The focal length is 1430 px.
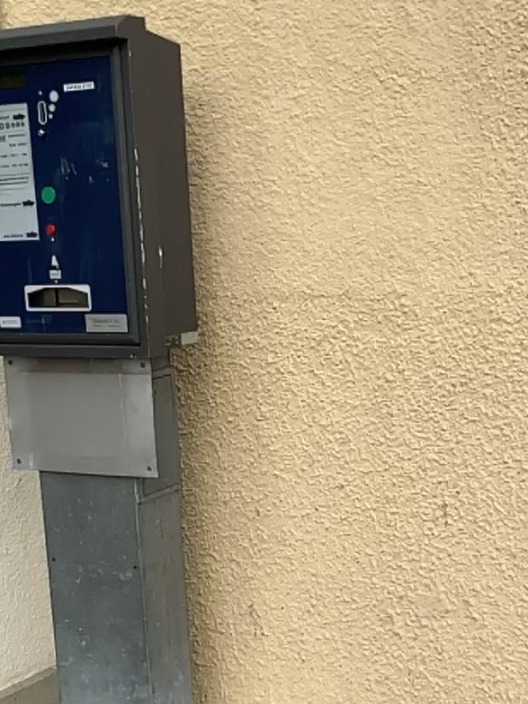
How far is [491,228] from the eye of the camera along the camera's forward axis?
309cm

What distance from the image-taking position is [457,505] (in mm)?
3194

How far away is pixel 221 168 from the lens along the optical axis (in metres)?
3.39

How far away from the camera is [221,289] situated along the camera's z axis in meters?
3.43

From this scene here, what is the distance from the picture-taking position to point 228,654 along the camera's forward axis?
354 centimetres

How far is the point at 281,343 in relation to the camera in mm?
3365

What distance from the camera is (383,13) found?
315 cm

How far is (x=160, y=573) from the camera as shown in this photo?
11.3 feet

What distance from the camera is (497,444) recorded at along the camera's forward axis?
314 cm
